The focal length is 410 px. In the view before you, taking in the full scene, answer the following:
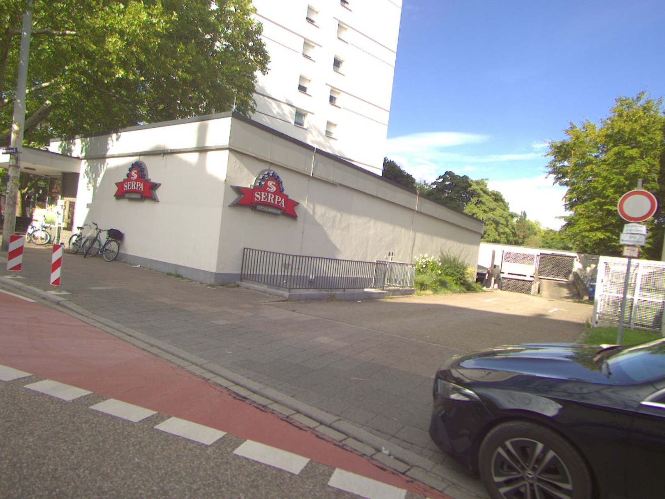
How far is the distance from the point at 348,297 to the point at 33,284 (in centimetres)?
772

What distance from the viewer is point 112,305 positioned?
24.8ft

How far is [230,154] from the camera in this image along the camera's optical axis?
11007mm

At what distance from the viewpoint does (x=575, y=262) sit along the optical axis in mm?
37322

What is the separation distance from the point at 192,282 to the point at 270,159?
158 inches

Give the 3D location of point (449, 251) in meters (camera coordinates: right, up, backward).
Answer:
(6.91, -0.12, -24.11)

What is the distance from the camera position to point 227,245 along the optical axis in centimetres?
1115

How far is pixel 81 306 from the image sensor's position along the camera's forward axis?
7.21 metres

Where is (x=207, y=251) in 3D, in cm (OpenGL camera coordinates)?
(-341, -7, -1125)

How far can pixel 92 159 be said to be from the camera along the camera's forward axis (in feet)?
51.9

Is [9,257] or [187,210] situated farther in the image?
[187,210]

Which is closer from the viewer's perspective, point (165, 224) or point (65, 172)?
point (165, 224)

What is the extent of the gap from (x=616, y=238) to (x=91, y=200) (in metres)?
24.6

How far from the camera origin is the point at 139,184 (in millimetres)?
13371

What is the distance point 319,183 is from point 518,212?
58415mm

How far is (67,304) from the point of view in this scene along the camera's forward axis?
23.7 feet

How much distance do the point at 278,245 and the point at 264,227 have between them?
2.62 feet

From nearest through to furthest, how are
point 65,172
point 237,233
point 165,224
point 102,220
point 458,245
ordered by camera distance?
point 237,233
point 165,224
point 102,220
point 65,172
point 458,245

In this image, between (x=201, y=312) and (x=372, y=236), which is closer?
(x=201, y=312)

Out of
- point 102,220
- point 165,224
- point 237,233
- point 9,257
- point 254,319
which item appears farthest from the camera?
point 102,220

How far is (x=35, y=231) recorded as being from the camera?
54.4 ft

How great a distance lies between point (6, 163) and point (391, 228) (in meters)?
15.4

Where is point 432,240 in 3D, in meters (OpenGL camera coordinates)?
(5.35, 0.44, -21.96)
